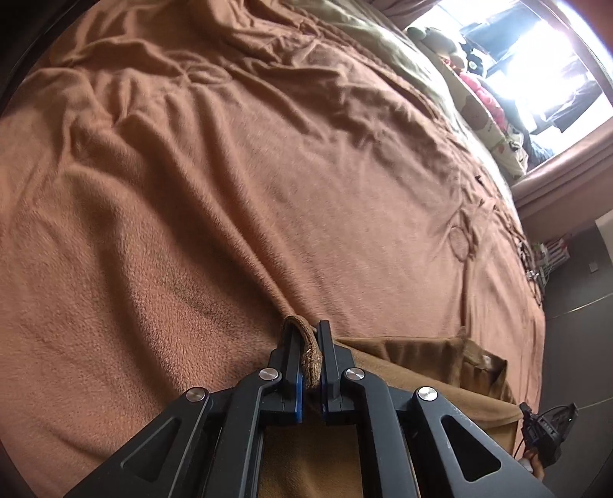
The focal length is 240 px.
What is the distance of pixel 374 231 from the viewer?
218 millimetres

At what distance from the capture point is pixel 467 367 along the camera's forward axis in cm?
21.1

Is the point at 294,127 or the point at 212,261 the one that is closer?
the point at 212,261

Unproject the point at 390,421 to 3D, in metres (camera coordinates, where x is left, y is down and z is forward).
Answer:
(-0.024, 0.045, 0.054)

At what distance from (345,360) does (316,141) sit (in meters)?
0.215

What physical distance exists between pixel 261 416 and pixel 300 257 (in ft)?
0.366

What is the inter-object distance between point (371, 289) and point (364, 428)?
142mm

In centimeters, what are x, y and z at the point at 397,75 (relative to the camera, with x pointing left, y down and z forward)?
(-23.5, -49.2, 42.9)

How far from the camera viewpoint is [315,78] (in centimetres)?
24.1

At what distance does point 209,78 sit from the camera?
0.185 meters

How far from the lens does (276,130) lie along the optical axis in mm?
203

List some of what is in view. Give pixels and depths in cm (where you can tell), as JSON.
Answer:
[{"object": "brown fleece blanket", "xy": [230, 191], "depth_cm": 15.0}, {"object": "brown garment", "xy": [413, 368]}]

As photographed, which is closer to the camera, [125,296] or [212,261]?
[125,296]

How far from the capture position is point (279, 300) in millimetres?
137

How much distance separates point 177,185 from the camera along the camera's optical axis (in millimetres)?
125

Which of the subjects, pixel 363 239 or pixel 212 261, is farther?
pixel 363 239

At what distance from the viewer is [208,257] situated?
12.7 cm

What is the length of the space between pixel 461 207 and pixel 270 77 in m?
0.354
